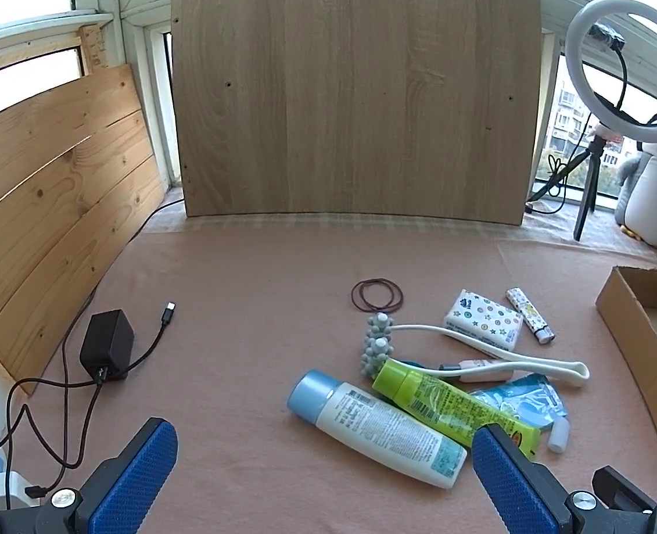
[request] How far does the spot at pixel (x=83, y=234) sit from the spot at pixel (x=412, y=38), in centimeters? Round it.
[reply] roughly 52 cm
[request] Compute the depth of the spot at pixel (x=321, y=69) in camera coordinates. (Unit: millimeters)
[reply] roughly 453 mm
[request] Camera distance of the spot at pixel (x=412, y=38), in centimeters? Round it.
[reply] roughly 42 cm
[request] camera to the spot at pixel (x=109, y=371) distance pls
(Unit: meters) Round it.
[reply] roughly 0.28 m
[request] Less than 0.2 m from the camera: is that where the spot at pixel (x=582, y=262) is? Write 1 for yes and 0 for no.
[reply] 0
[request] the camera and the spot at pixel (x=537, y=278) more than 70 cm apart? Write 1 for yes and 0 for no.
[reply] 0
